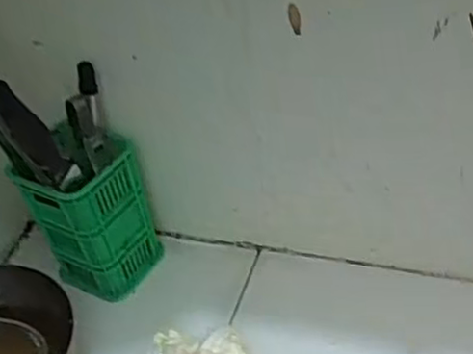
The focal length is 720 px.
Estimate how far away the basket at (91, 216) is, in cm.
81.8
